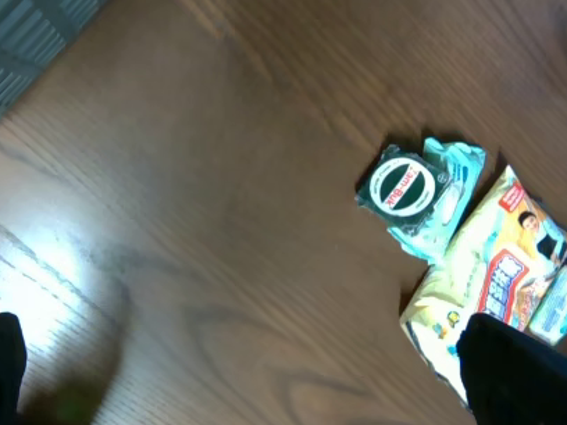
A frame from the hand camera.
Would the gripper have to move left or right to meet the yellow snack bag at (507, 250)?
right
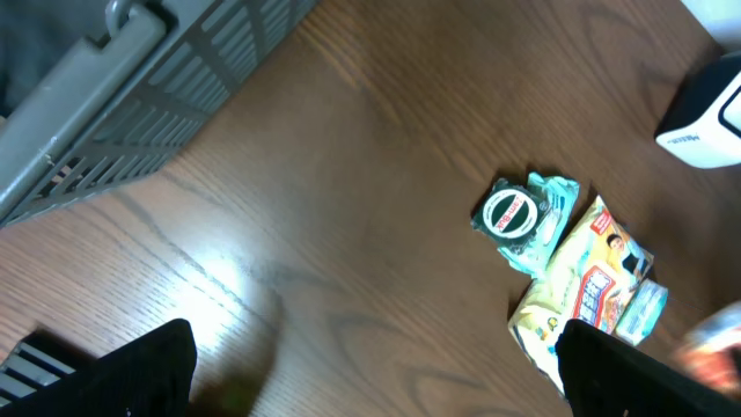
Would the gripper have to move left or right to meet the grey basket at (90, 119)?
left
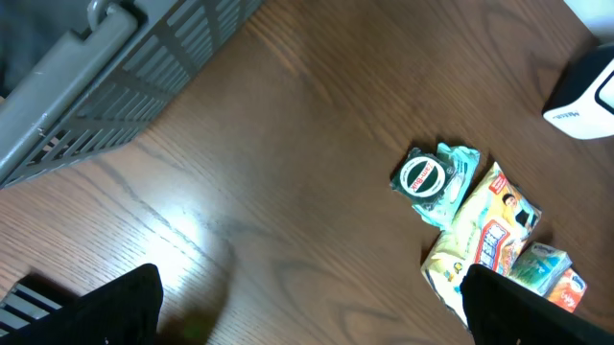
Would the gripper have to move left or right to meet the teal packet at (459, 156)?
right
